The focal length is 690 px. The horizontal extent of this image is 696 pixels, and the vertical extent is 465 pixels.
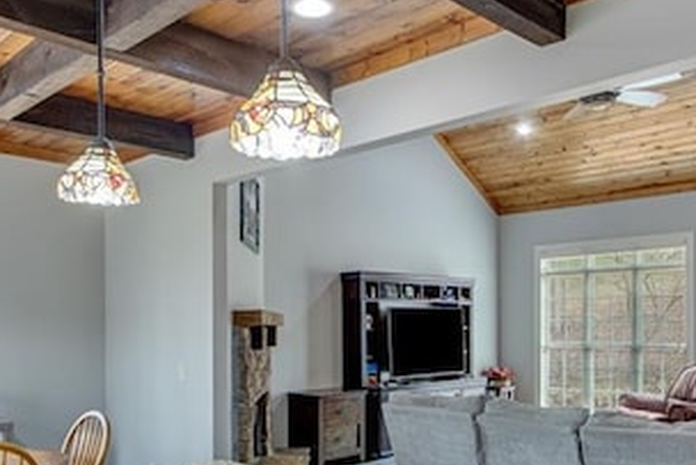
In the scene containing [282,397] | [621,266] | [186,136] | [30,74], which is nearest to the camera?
[30,74]

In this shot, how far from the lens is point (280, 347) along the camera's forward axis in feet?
21.4

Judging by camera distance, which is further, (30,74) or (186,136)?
(186,136)

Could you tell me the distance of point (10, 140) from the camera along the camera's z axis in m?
5.33

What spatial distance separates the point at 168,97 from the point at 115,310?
2.19 m

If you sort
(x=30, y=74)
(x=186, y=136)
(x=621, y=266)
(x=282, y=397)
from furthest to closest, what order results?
(x=621, y=266), (x=282, y=397), (x=186, y=136), (x=30, y=74)

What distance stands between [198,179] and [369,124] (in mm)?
1653

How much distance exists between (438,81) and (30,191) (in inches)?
140

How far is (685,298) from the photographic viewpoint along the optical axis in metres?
7.59

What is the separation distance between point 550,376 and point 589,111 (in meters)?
3.46

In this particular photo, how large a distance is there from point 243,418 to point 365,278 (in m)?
2.11

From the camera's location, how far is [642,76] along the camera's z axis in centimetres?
306

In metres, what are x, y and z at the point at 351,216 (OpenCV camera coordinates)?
(0.03, -0.14, 7.35)

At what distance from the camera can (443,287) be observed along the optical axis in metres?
7.92

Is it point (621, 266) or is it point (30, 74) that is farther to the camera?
point (621, 266)

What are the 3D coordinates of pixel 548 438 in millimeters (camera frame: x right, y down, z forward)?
(1070, 1108, 3603)

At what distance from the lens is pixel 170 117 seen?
4860 millimetres

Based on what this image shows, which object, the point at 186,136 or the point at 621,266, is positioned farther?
the point at 621,266

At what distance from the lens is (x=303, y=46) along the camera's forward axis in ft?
12.3

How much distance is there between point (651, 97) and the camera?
5.41 meters

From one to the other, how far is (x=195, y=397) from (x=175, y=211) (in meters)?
1.40

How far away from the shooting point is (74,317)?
224 inches

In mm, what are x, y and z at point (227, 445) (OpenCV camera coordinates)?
(-866, 1533, 4798)
